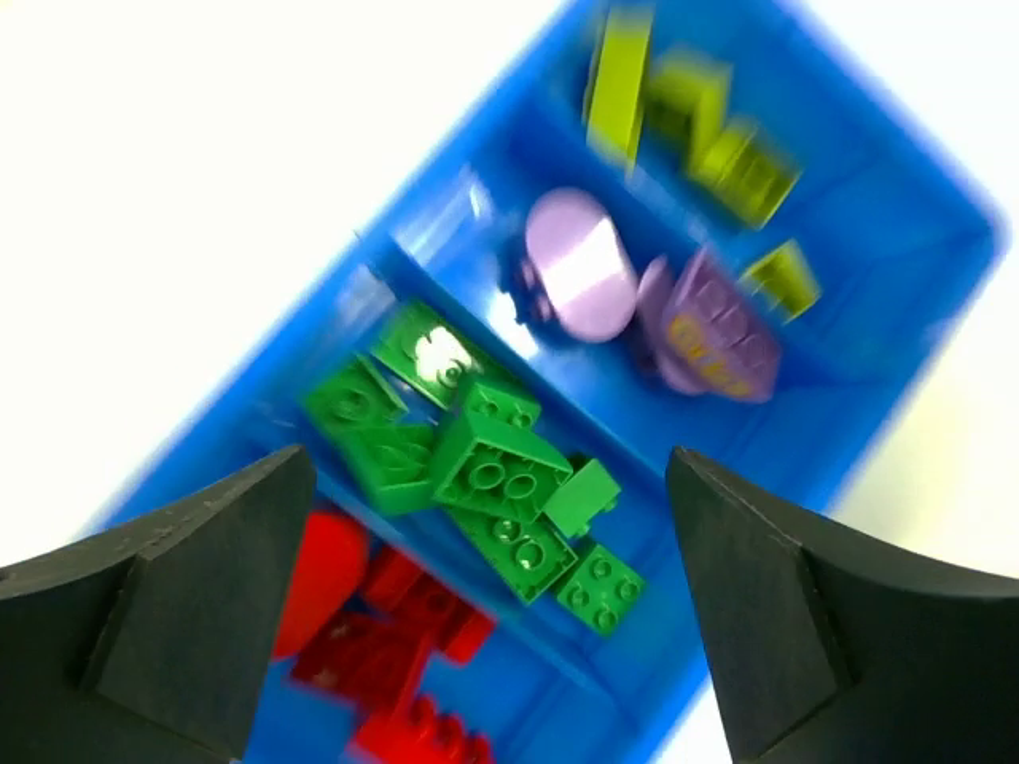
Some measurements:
**Question:** Which is farther away in this picture, the green brick at (494,468) or the blue tray at (897,242)?
**Answer:** That would be the blue tray.

**Question:** Before the grasp: does the green brick at (494,468) fit within a 2.8 cm grip aperture? Answer yes or no.
**Answer:** no

